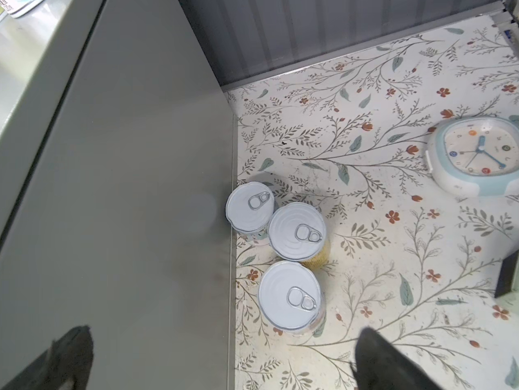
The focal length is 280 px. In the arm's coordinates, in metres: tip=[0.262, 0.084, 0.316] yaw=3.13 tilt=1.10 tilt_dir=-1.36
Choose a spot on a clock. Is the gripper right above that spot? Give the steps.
Clock: at (480, 160)
Where the gripper would land: (318, 370)
Error right in the image ≈ 0.237 m
Error up in the image ≈ 0.201 m
Image right, in the arm's axes = (cos(yaw), sin(yaw)) = (cos(3.13), sin(3.13)) = (-1.000, 0.012)
Image up, in the arm's axes = (-sin(yaw), cos(yaw)) = (-0.012, -1.000)
Move = error right · image right + error up · image up = 0.237 · (-1.000, 0.012) + 0.201 · (-0.012, -1.000) = (-0.239, -0.198) m
New position = tip + move = (0.262, 0.084) + (-0.239, -0.198) = (0.023, -0.114) m
Distance to move = √((-0.239)² + (-0.198)²) = 0.310 m
Lined up (within 0.02 m)? 0.310 ≥ 0.02, so no
